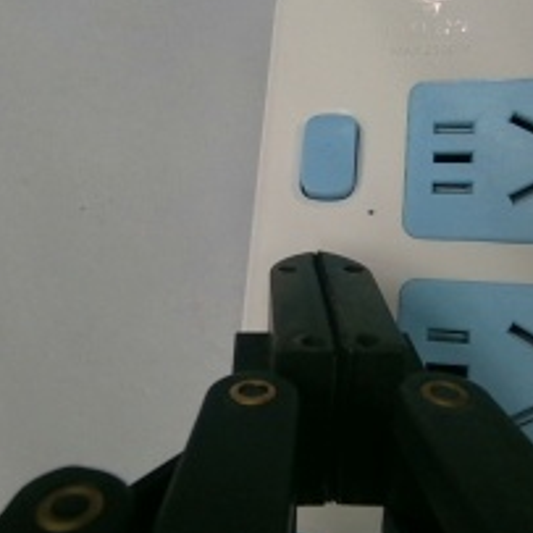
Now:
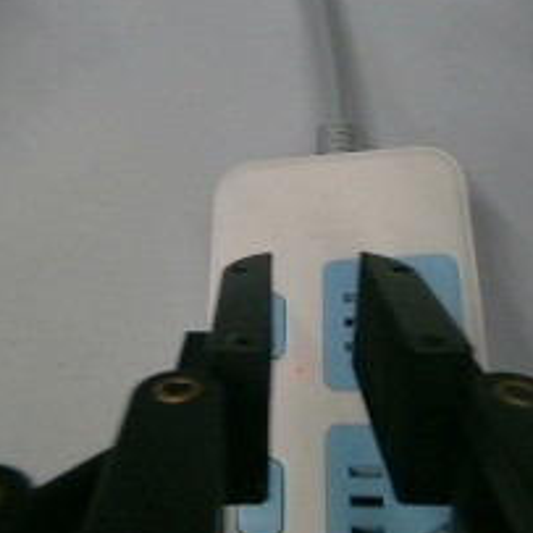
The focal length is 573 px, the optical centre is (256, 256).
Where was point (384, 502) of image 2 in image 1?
[468, 371]
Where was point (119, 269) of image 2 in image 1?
[152, 103]
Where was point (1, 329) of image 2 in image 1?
[15, 166]
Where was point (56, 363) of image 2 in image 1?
[76, 206]
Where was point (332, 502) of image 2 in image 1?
hidden
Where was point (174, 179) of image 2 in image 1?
[222, 0]
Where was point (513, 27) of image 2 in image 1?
out of view
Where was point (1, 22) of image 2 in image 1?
out of view
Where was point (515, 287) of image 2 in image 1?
out of view
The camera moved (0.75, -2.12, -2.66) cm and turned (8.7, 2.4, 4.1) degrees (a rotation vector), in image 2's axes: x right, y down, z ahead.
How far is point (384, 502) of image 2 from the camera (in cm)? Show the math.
In image 1: (468, 371)
Lens distortion: small
Without the rotation = (468, 371) rotated by (-8.7, -2.4, -4.1) degrees = (460, 447)
Shift in x = 460 - 384 = 76 px
Pixels from centre = 460 - 256 = 204 px
Depth = (focal length × move right - pixels from centre × move ahead) / shift = (573 × 0.75 - 204 × (-2.66)) / 76 = (429.75 - (-542.64)) / 76 = 972.39 / 76 = 12.8 cm
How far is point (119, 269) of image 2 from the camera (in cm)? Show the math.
In image 1: (152, 103)
Lens distortion: small
Without the rotation = (152, 103) rotated by (-8.7, -2.4, -4.1) degrees = (123, 201)
Shift in y = 201 - 269 = -68 px
Pixels from centre = 201 - 256 = -55 px
Depth = (focal length × move down - pixels from centre × move ahead) / shift = (573 × (-2.12) - (-55) × (-2.66)) / (-68) = (-1214.76 - 146.3) / (-68) = -1361.06 / (-68) = 20.0 cm
